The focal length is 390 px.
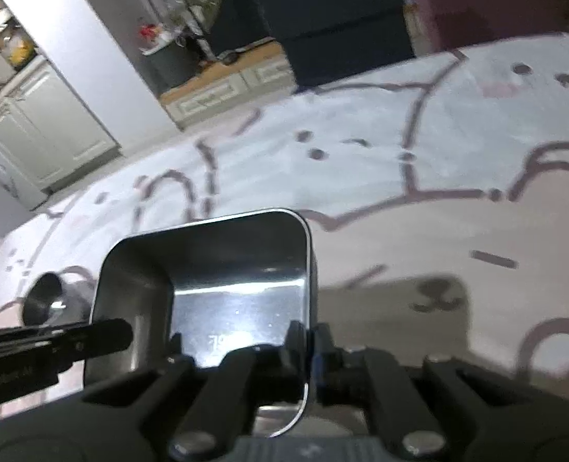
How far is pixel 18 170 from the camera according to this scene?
7.984 ft

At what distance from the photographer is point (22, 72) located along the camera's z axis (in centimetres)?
184.9

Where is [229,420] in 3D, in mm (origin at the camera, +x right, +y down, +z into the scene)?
(-10, 34, 63)

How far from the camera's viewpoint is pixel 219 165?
47.7cm

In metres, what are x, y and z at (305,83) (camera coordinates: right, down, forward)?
(0.061, -0.452, 1.129)

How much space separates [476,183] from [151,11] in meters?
2.400

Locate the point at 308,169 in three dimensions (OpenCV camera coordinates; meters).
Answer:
(0.025, -0.065, 0.404)

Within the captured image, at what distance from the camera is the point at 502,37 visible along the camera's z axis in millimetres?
1493

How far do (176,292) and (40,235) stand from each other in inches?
21.62

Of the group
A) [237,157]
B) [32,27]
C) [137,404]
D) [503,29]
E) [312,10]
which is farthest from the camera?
[32,27]

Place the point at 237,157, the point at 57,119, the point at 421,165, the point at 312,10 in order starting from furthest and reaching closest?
the point at 57,119 > the point at 312,10 > the point at 237,157 > the point at 421,165

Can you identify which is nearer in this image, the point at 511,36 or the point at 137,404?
the point at 137,404

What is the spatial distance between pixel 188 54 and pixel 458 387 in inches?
89.29

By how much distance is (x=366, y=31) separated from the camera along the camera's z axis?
0.969 m

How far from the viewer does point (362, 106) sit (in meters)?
0.433

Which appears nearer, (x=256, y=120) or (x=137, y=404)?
(x=137, y=404)

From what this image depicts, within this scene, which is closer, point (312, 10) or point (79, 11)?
point (312, 10)

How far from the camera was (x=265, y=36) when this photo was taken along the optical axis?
189.9cm

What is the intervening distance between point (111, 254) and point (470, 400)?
0.204m

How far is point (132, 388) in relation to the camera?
0.076m

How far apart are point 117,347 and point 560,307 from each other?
0.953 feet

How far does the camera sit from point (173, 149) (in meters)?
0.553

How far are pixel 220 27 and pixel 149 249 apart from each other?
2002 millimetres
